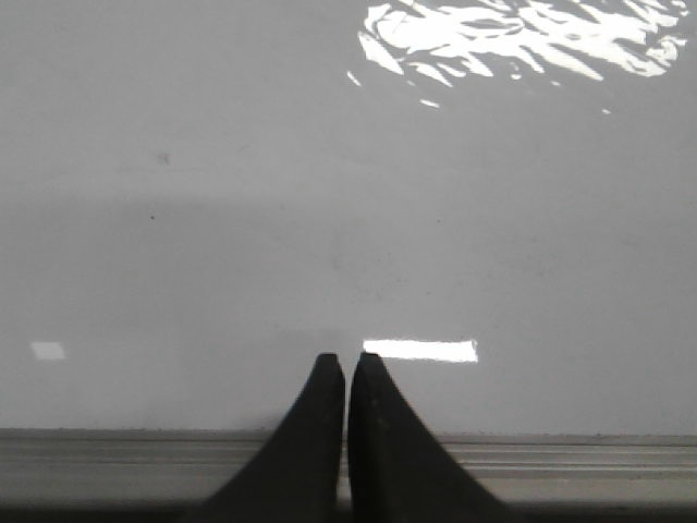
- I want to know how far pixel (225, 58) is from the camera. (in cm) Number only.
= 17.2
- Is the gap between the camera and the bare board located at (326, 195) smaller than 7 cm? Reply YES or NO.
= NO
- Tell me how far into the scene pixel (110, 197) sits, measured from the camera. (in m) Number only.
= 0.159
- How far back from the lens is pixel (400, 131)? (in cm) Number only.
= 17.2
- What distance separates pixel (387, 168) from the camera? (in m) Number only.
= 0.169
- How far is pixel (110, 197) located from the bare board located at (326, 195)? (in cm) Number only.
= 6.4
